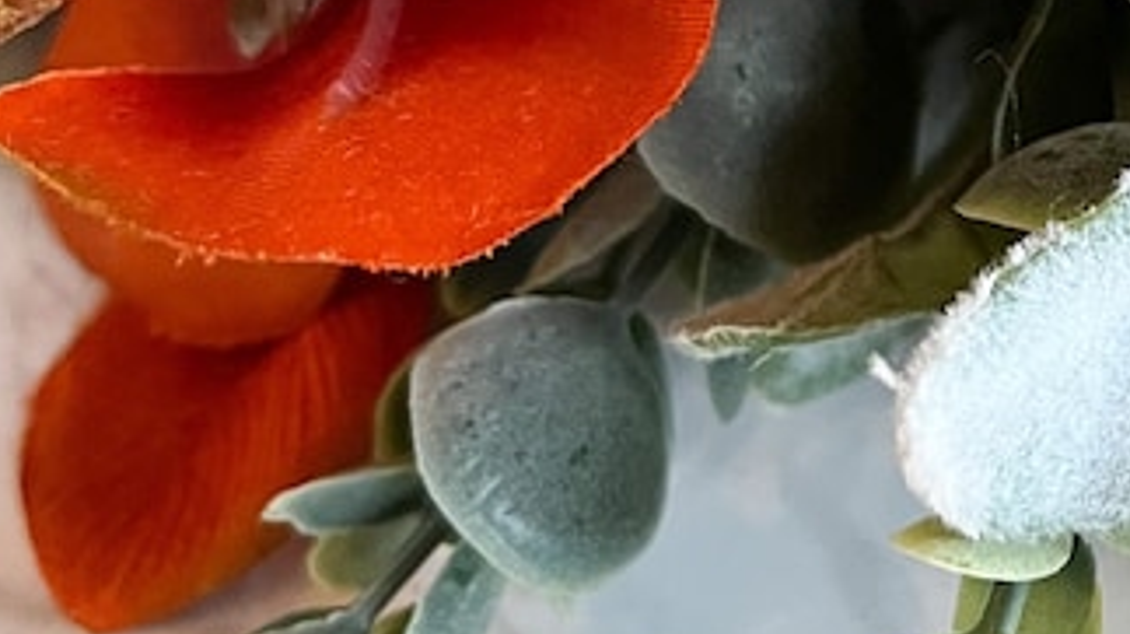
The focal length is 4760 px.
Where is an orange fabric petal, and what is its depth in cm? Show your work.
Location: (397, 99)
Endpoints: (57, 190), (708, 12)
Span in the image = √((708 − 57)² + (190 − 12)²) = 675 px
Real span ≈ 5.4 cm
Depth = focal length × real span / span in the image = 4760 × 5.4 / 675 = 38.1 cm
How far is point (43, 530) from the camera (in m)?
0.41
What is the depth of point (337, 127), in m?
0.38
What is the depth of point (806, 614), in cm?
41.4
